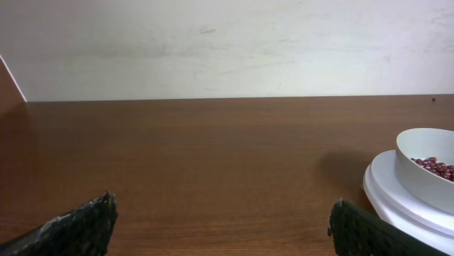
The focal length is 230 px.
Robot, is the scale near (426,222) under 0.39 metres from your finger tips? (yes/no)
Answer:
Yes.
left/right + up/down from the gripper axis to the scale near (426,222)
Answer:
Right 0.212 metres / down 0.124 metres.
